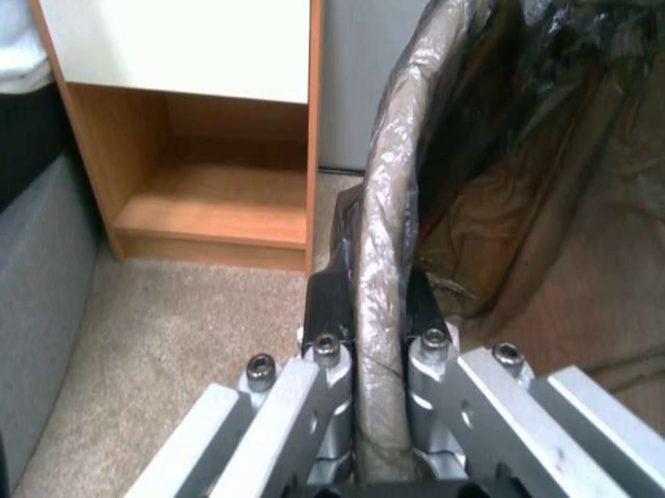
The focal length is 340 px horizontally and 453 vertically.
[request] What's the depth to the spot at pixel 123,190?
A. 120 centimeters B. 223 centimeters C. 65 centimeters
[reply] C.
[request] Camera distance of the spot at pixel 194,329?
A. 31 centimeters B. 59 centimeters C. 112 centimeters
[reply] B.
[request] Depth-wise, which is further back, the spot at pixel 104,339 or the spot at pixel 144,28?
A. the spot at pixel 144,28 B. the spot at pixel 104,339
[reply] B.
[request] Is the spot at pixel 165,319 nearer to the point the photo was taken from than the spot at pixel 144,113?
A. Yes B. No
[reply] A.
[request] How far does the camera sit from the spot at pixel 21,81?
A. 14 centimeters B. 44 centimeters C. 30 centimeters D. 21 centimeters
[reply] B.
